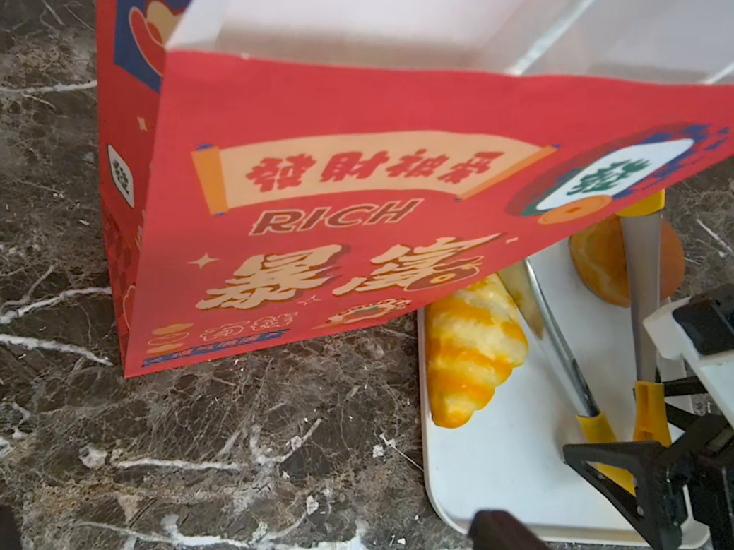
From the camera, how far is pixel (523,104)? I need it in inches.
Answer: I'd say 4.6 in.
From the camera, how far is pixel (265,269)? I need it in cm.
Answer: The camera is 17.7 cm from pixel (265,269).
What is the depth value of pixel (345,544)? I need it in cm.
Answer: 33.8 cm or so.
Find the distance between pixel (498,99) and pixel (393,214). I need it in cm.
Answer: Best guess: 5.4 cm.
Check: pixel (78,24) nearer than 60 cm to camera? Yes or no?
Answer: yes
